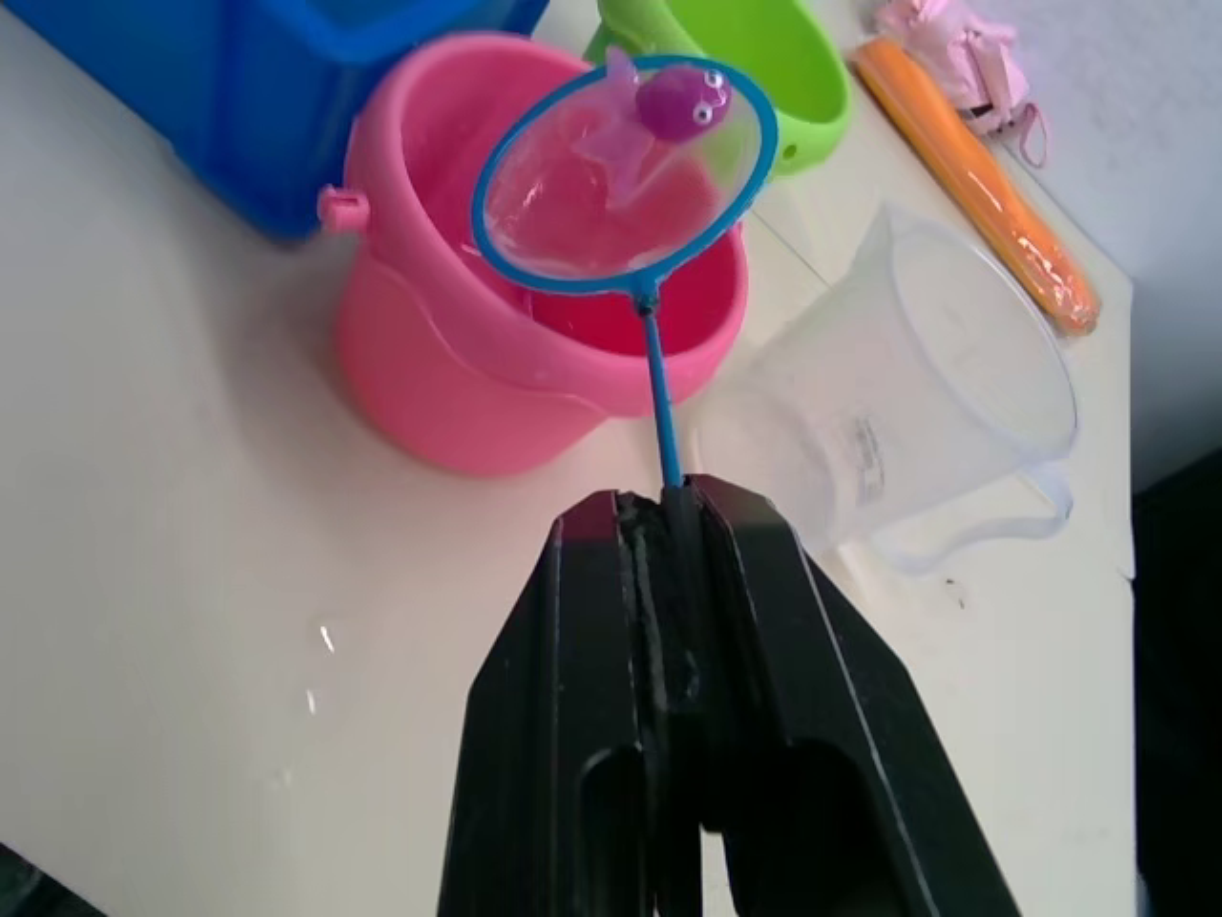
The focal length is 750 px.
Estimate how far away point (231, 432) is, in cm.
21.4
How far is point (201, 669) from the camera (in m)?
0.187
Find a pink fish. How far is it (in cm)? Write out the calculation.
Position in the image: (676, 100)
Opposite edges: (629, 196), (672, 66)
Size in the image = sqrt((672 - 629)**2 + (196 - 66)**2) = 137 px
Actual size ~ 3.3 cm
Depth = focal length * actual size / size in the image = 750 * 3.3 / 137 = 18.1 cm
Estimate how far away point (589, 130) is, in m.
0.192
